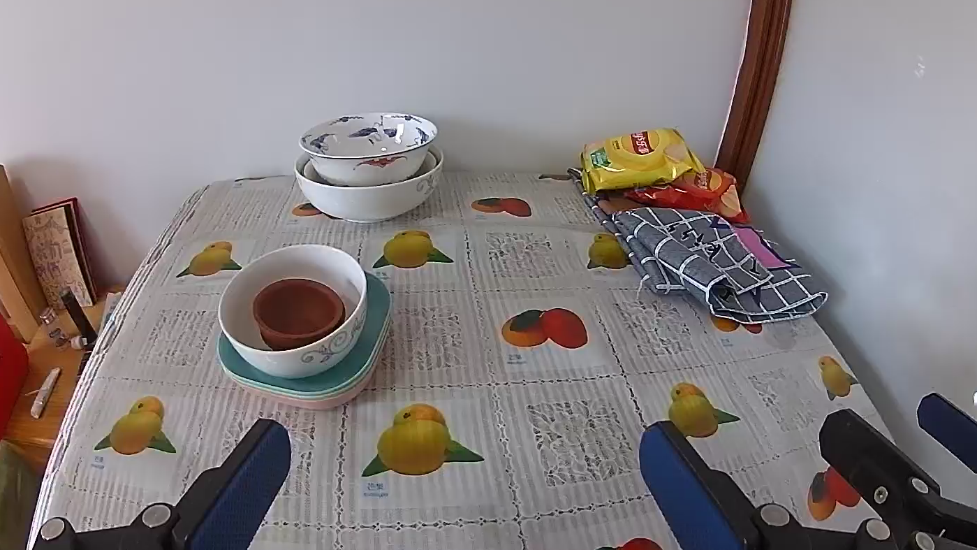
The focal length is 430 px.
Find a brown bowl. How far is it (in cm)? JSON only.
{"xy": [297, 309], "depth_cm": 32.7}
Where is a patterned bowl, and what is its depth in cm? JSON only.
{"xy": [368, 145], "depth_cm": 59.0}
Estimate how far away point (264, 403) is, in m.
0.323
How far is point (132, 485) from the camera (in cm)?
24.1
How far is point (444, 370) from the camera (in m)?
0.368
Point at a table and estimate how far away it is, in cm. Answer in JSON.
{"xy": [612, 306], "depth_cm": 44.4}
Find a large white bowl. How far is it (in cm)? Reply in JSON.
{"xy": [368, 198], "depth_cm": 47.4}
